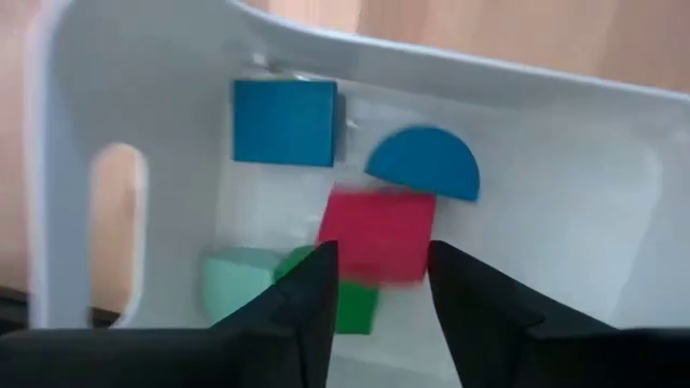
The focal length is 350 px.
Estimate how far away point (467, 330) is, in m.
0.07
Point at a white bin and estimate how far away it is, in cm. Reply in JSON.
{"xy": [576, 222], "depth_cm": 14.6}
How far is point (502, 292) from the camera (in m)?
0.07
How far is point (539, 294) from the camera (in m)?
0.07
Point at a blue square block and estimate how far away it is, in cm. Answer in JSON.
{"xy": [284, 109], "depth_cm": 12.6}
